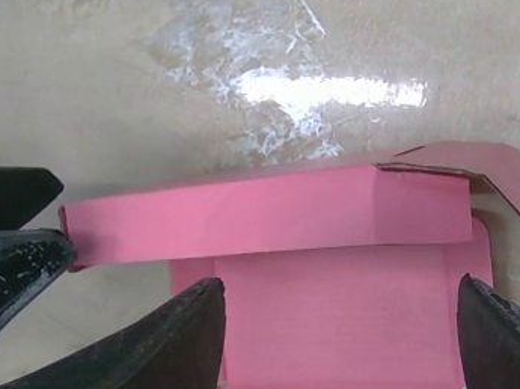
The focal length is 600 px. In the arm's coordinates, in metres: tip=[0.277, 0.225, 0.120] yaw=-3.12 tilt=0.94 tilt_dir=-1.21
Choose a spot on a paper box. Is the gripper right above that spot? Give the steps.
Paper box: pixel (367, 285)
Going straight down, the gripper lands at: (446, 259)
Gap right in the picture ~ -0.035 m
Gap up in the picture ~ -0.013 m
Picture right, in the arm's axes = (cos(yaw), sin(yaw)) = (cos(-3.12), sin(-3.12)) = (-1.000, -0.022)
Picture up, in the arm's axes = (-sin(yaw), cos(yaw)) = (0.022, -1.000)
Move = gap right * picture right + gap up * picture up = -0.035 * (-1.000, -0.022) + (-0.013) * (0.022, -1.000) = (0.035, 0.014) m
Goal = tip + move = (0.277, 0.225) + (0.035, 0.014) = (0.312, 0.239) m
Length of the move = sqrt(0.035**2 + 0.014**2) = 0.038 m
Lined up (within 0.02 m)? 0.038 >= 0.02, so no
